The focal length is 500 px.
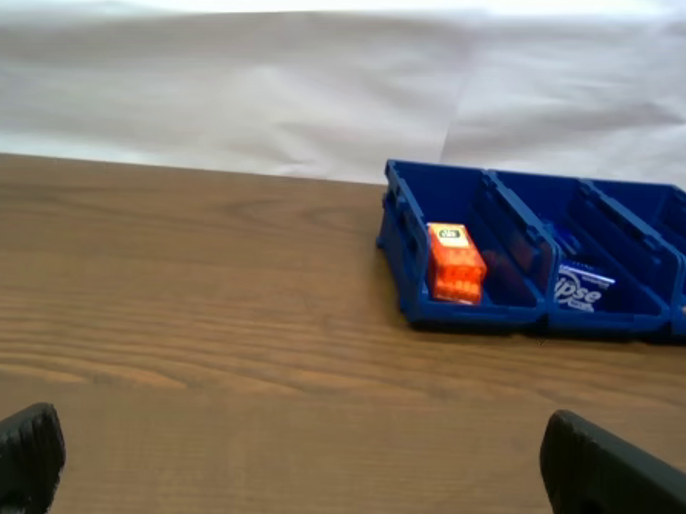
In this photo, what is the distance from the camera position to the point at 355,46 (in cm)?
54.5

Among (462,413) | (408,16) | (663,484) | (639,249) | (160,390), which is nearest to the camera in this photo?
(663,484)

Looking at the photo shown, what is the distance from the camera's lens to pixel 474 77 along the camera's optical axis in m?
0.578

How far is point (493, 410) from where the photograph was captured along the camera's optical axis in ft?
1.128

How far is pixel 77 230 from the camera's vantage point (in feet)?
1.468

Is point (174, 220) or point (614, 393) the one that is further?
point (174, 220)

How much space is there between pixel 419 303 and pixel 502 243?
4.40 inches

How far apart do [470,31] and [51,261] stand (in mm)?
480

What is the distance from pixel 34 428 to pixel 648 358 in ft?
1.473

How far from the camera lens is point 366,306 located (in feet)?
1.377

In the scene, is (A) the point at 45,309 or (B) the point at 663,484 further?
(A) the point at 45,309

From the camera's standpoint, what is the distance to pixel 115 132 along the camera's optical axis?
0.571 meters

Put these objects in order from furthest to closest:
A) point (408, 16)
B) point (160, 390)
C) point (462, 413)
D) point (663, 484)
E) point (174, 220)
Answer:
point (408, 16)
point (174, 220)
point (462, 413)
point (160, 390)
point (663, 484)

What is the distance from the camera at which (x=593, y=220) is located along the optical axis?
48.5 cm

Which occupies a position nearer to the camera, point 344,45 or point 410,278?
point 410,278

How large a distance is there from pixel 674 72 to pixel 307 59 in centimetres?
41.9

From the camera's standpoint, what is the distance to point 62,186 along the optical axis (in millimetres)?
514

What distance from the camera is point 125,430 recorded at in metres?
0.279

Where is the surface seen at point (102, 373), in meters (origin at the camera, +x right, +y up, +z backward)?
(-0.157, -0.076, -0.310)

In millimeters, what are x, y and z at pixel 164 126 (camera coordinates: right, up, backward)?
(-213, 156, -574)

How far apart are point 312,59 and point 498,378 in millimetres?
382

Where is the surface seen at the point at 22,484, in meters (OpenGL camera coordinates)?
(-0.057, -0.040, -0.082)

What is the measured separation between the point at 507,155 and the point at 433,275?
0.947ft
